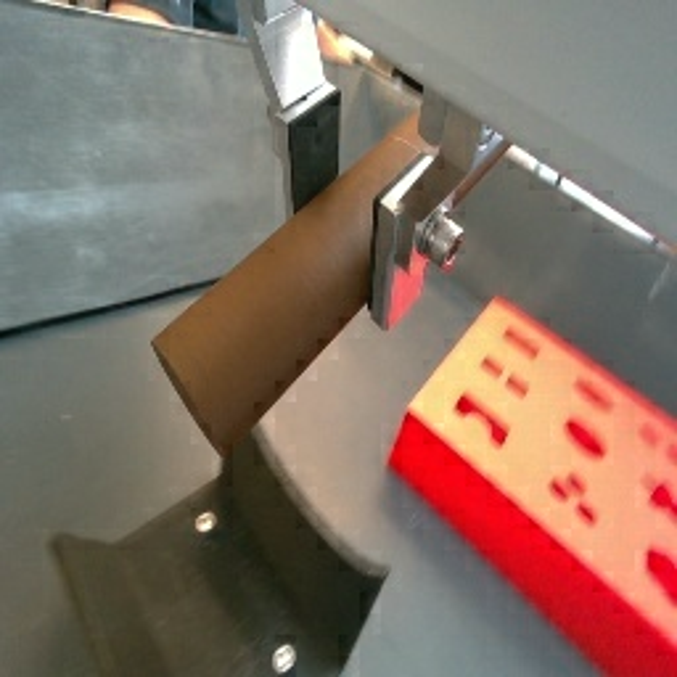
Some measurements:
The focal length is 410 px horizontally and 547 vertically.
<question>Compute the depth of the point at [231, 342] in camera coordinates.
[A] 109 millimetres [B] 162 millimetres</question>
<answer>[A] 109 millimetres</answer>
<question>Is the point at [567, 252] more in the foreground than the point at [146, 456]?
[A] No [B] Yes</question>
<answer>[A] No</answer>
<question>Which is nearer in depth, the point at [263, 546] or the point at [101, 292]?
[A] the point at [263, 546] [B] the point at [101, 292]</question>
<answer>[A] the point at [263, 546]</answer>
